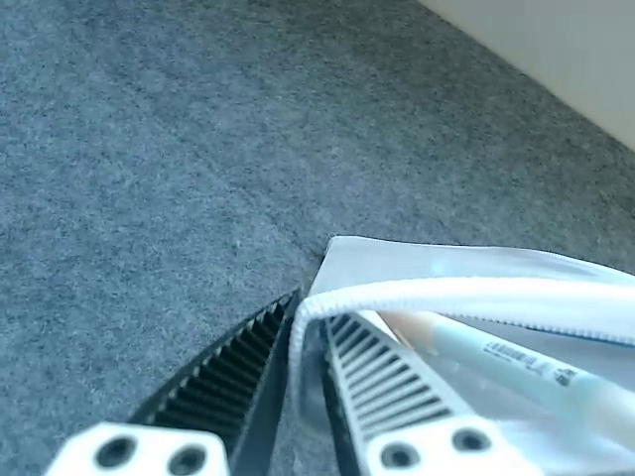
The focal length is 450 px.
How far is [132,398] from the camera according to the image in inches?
9.64

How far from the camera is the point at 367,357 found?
103 mm

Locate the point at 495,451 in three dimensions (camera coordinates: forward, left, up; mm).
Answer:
(72, -29, -35)

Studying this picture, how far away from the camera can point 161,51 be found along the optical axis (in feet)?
1.222

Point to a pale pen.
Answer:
[495, 353]

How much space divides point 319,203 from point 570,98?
0.965 ft

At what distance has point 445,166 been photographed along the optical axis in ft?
1.246

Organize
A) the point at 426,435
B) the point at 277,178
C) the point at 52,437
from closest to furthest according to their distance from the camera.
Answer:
the point at 426,435
the point at 52,437
the point at 277,178

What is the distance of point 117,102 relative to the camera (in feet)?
1.110

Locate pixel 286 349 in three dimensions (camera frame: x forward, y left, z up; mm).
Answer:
(120, 8, -30)

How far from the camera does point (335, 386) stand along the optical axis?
0.096 m

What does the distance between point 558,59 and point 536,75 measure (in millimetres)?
26

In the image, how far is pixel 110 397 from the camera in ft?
0.797

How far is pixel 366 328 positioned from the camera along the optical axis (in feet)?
0.369

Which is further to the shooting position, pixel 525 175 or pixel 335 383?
pixel 525 175

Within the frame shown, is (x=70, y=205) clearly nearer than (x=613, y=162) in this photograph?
Yes

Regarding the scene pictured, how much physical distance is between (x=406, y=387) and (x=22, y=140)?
1.055ft

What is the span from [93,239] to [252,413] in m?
0.235
